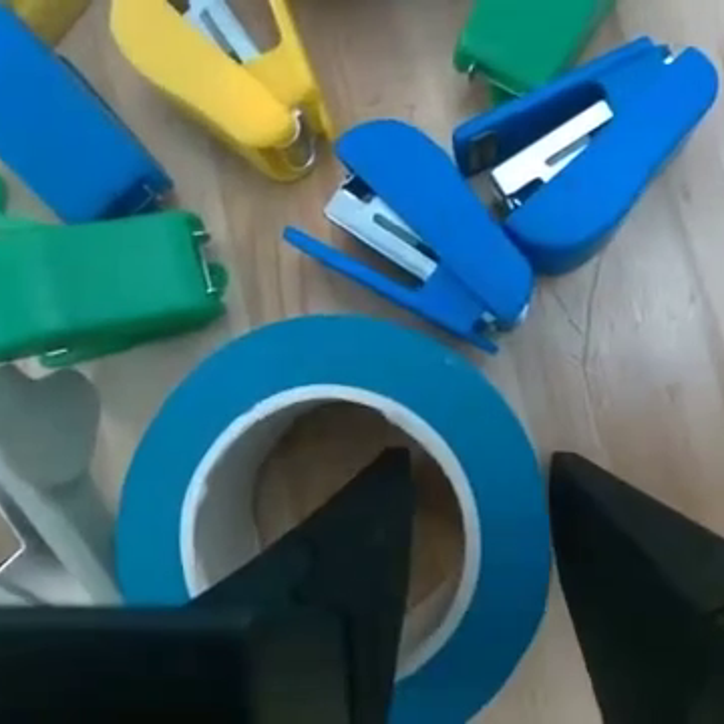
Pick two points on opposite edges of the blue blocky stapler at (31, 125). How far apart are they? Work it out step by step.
Physical size: about 1.7 cm
Edges: (0, 156), (80, 77)
Size in pixels = sqrt((80 - 0)^2 + (156 - 77)^2) = 112 px
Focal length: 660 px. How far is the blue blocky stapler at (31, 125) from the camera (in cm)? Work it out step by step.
Distance from the camera = focal length * physical size / size in pixels = 660 * 1.7 / 112 = 10.0 cm
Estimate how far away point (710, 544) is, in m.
0.072
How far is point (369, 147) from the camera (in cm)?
9.2
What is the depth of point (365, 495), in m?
0.086
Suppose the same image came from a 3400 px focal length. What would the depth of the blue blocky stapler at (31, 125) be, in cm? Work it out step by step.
Distance from the camera = focal length * physical size / size in pixels = 3400 * 1.7 / 112 = 51.6 cm
